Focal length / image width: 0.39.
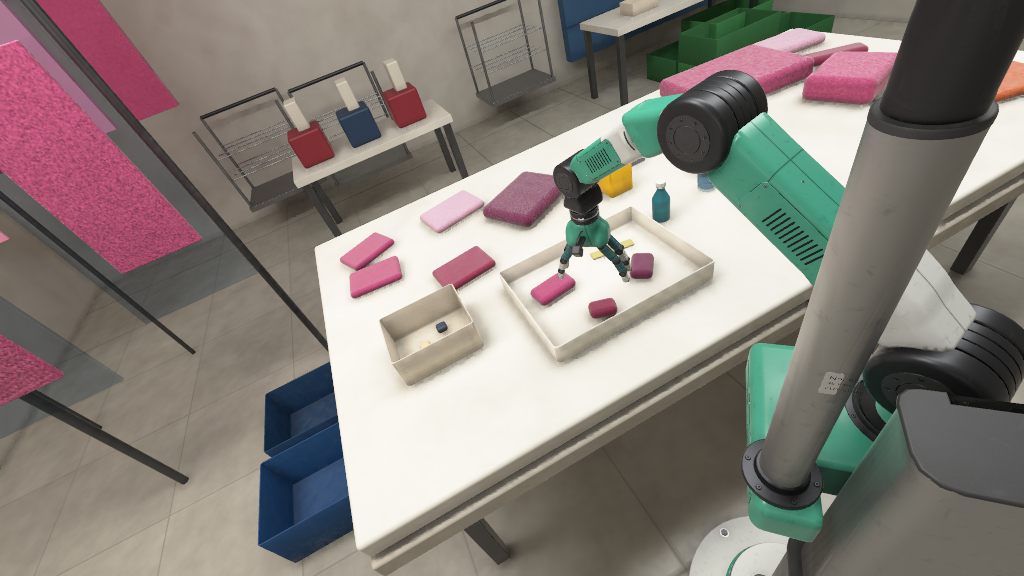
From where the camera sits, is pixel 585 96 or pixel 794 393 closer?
pixel 794 393

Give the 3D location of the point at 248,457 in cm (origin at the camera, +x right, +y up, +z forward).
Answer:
(-125.8, -80.9, 202.6)

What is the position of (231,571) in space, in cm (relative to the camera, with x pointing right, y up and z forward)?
(-109.1, -110.3, 165.0)

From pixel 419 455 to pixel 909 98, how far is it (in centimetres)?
94.1

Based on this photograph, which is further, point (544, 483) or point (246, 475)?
point (246, 475)

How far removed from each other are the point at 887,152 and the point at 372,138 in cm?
312.3

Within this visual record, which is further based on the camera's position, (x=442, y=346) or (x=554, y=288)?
(x=554, y=288)

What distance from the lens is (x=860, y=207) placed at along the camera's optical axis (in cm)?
26.6

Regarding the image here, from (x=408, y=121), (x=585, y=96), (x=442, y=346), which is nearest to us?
(x=442, y=346)

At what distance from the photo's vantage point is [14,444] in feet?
8.295

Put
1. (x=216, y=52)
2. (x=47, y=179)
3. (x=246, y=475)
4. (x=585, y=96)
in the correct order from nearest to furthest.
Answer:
(x=47, y=179)
(x=246, y=475)
(x=216, y=52)
(x=585, y=96)

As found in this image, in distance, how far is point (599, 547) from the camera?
1401 mm

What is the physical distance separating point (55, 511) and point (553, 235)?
2.785 meters

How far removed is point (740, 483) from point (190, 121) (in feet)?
14.307

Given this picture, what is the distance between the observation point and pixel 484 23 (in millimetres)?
3882

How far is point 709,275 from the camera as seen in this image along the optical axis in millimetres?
1063

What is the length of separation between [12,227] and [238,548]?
345.1cm

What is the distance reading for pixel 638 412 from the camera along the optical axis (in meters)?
0.943

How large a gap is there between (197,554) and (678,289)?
213.1 centimetres

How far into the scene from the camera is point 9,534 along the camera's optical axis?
2052 millimetres

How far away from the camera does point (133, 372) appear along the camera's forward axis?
2.749 meters

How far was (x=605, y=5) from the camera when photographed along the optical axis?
4043mm

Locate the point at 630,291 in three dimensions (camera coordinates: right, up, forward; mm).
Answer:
(311, -9, 1114)
